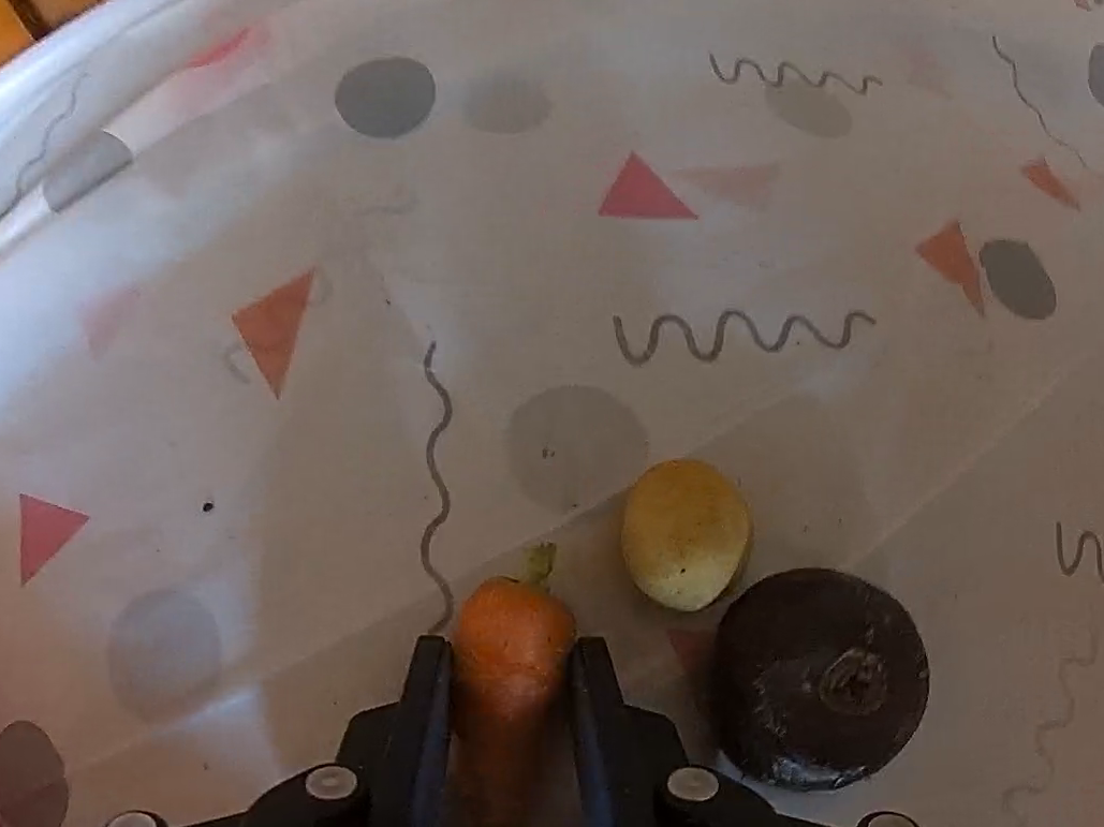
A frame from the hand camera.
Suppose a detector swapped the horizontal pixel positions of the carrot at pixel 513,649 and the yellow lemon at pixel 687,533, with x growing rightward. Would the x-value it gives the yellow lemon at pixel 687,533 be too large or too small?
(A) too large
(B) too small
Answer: B
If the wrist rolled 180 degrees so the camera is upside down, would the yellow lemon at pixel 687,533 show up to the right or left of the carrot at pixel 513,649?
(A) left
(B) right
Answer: A
